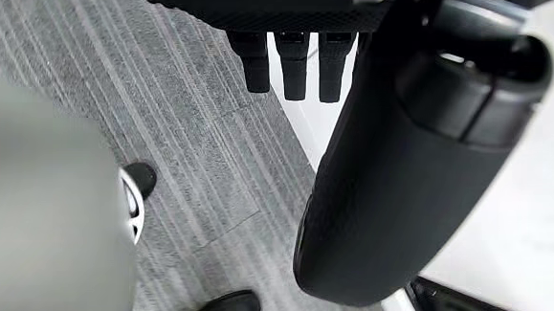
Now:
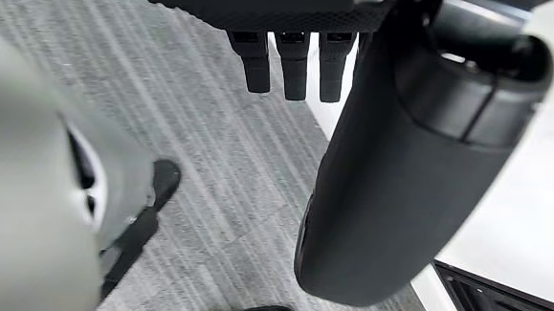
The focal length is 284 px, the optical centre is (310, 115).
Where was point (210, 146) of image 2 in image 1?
[187, 152]
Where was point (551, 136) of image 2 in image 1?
hidden
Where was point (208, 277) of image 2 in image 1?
[177, 280]
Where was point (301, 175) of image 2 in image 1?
[276, 183]
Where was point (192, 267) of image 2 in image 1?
[162, 270]
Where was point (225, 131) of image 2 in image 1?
[203, 137]
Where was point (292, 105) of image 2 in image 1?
[271, 115]
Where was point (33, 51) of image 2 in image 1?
[14, 47]
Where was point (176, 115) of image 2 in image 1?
[156, 119]
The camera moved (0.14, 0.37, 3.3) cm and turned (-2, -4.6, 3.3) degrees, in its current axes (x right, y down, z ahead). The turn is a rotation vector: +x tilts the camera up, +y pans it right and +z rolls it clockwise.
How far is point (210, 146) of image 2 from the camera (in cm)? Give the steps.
In image 1: (187, 152)
Lens distortion: small
Corrected for the turn = (187, 152) rotated by (2, 4.6, -3.3) degrees = (216, 147)
Shift in x = 216 - 210 = 6 px, too small to triangulate
Estimated depth ≈ 54.2 cm
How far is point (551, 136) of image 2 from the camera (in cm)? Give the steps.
In image 1: hidden, so can't triangulate
Estimated depth ≈ 23.9 cm
